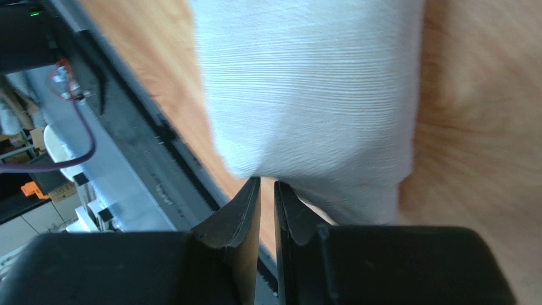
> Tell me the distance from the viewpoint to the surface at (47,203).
310.3 centimetres
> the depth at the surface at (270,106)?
11.9 centimetres
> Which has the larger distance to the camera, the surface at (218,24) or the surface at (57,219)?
the surface at (57,219)
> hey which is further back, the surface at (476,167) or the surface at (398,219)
the surface at (398,219)
